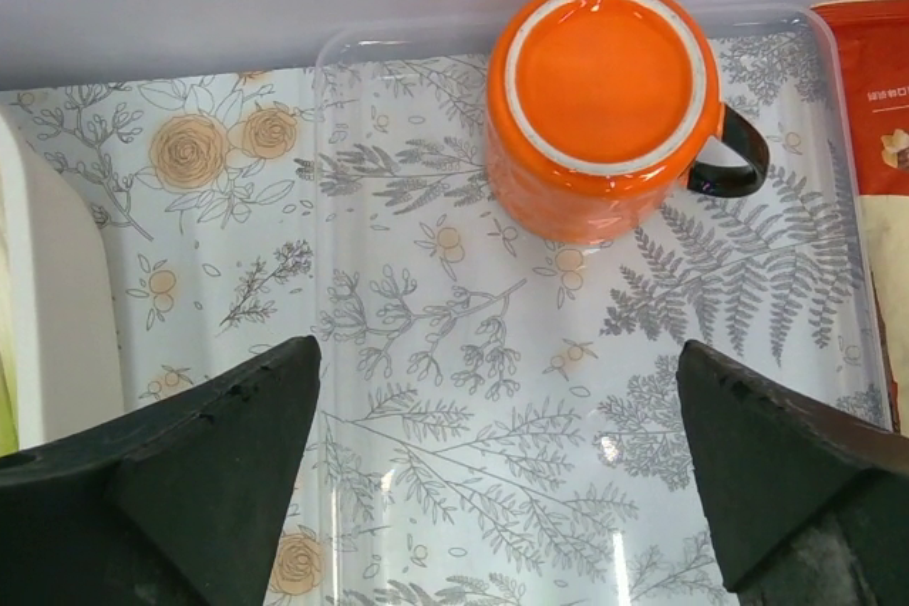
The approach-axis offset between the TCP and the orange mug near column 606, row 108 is 9.9 centimetres.
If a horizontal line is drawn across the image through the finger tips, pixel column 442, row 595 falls below it.
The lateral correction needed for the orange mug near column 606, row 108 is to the right.
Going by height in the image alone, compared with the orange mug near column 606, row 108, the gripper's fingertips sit lower.
